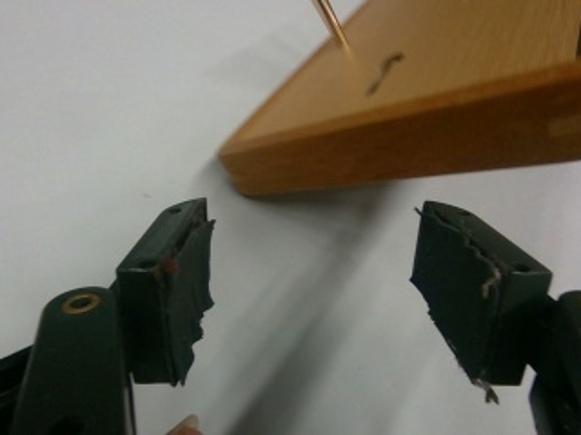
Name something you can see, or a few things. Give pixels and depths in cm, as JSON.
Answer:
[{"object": "peg", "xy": [333, 28], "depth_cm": 17.0}, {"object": "block", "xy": [458, 100], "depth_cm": 9.0}]

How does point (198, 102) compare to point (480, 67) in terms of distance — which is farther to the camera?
point (198, 102)

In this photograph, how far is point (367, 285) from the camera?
144 mm

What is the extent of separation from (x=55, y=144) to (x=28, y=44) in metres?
0.069

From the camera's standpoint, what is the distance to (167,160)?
0.524 feet

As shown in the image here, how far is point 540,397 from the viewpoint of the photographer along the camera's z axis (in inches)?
2.67

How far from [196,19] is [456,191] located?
0.554 feet

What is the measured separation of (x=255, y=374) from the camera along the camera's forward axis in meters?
0.118

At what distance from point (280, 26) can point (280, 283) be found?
16.8 cm

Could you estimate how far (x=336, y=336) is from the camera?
0.130 meters

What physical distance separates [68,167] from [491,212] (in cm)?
17.8

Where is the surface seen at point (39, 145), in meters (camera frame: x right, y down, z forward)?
(-0.099, -0.028, 0.150)

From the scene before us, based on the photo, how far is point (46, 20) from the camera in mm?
194

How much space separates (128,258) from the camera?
70 mm

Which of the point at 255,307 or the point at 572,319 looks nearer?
the point at 572,319

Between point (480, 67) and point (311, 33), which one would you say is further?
point (311, 33)

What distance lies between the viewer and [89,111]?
0.545 feet

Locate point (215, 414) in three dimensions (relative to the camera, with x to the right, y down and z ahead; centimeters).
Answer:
(-2.1, 5.6, 11.0)
